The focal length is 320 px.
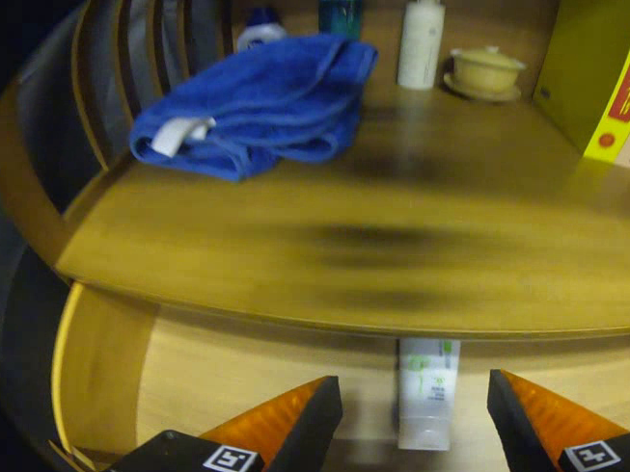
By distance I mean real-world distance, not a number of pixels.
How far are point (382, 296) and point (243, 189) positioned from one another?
0.406 ft

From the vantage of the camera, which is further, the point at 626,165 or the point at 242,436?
the point at 626,165

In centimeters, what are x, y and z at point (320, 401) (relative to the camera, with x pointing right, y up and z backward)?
(-0.3, -7.9, -11.8)

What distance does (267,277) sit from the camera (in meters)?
0.151

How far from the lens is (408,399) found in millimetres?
183

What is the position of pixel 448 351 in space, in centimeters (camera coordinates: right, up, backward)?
(8.8, -9.3, -19.1)

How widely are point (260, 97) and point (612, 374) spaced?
392mm

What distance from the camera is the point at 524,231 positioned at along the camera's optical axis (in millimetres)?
146

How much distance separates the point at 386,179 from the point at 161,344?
27.1 centimetres

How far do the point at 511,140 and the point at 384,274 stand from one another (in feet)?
0.641

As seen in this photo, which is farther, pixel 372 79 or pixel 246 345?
pixel 372 79

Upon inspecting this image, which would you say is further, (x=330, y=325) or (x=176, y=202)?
(x=176, y=202)

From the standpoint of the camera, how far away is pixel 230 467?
0.197 ft

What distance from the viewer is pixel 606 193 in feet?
0.531

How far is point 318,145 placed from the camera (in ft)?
0.675

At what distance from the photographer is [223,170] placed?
0.209 metres

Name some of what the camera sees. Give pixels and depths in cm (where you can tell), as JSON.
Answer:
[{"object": "blue cap", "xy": [260, 26]}, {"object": "teal cup", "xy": [340, 4]}, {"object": "wooden drawer", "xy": [89, 371]}, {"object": "lidded yellow bowl", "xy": [484, 72], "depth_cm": 24.8}, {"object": "white pump bottle", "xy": [422, 29], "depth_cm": 25.9}, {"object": "countertop", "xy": [408, 238], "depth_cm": 15.5}]

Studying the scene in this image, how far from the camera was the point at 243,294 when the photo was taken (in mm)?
147
